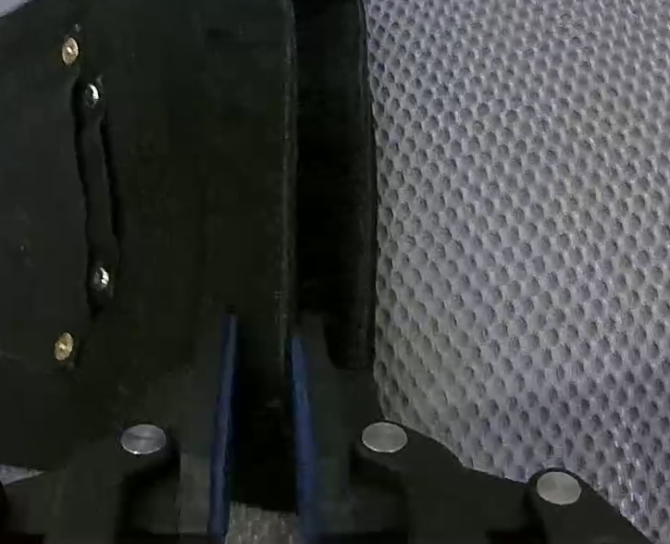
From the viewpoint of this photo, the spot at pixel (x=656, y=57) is 15 centimeters away.
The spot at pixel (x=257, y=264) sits 14 centimeters from the camera.
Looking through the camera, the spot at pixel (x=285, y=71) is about 14 centimeters away.
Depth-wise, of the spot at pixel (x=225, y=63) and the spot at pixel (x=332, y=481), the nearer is the spot at pixel (x=332, y=481).
